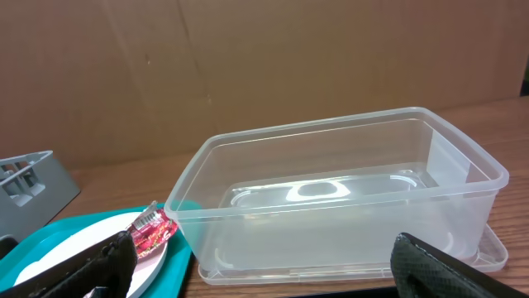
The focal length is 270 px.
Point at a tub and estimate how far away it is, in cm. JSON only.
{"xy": [331, 208], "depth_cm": 24.2}
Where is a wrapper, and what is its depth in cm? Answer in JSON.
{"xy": [150, 232], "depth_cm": 35.4}
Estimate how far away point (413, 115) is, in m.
0.364
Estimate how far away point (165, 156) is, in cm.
67.0
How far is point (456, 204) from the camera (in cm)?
23.1
